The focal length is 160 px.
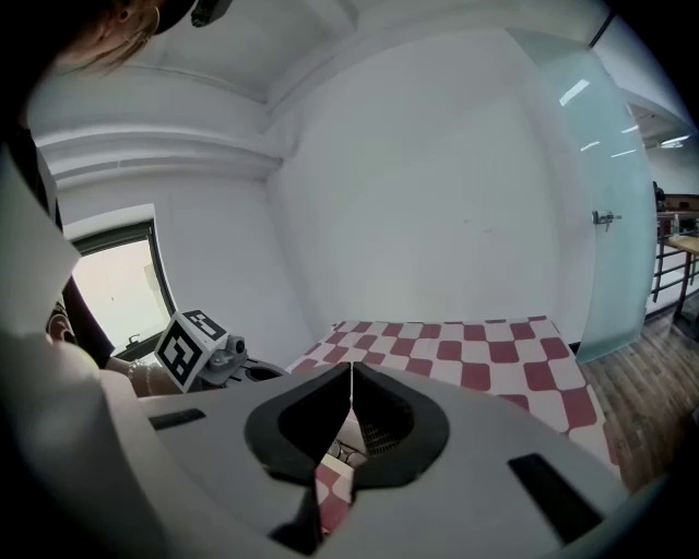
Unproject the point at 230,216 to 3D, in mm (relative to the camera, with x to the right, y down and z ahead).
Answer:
(-1045, -540, 1183)

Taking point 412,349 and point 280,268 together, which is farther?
point 280,268

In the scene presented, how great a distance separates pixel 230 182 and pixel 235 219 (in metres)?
0.37

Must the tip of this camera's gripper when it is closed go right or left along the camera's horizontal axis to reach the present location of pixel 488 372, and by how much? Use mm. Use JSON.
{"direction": "right", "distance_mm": 313}

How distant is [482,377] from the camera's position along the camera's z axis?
27.5 cm

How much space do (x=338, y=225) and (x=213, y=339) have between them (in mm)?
1181

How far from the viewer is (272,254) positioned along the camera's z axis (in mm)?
1516

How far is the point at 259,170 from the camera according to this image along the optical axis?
127.2cm

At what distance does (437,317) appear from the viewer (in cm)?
107.8

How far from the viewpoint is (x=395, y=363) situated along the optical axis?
420 millimetres

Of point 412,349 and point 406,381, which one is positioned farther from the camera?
point 412,349

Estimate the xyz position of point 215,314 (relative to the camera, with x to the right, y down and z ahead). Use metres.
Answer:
(-1.026, 0.268, 1.017)

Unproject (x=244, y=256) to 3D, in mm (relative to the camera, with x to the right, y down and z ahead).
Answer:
(-936, -202, 1270)

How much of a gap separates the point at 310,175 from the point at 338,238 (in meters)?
0.58

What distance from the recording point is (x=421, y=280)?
3.486 feet

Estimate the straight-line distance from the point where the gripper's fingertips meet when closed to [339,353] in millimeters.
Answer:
476

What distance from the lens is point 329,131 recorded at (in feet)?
3.31

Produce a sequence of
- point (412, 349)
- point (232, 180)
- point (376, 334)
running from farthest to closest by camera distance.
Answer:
point (232, 180) > point (376, 334) > point (412, 349)

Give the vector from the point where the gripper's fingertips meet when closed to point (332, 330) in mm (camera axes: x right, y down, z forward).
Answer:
(-83, 178, 618)

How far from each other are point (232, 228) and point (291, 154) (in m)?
0.84

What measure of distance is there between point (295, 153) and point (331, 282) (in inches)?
47.11

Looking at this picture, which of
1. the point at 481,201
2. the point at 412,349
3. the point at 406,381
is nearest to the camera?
the point at 406,381

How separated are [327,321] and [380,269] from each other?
2.628 feet

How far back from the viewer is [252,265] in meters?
1.34

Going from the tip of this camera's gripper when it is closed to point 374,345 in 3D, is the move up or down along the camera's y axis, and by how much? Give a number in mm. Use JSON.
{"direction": "down", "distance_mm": 170}

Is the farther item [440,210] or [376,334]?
[440,210]

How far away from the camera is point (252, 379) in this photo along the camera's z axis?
16.9cm
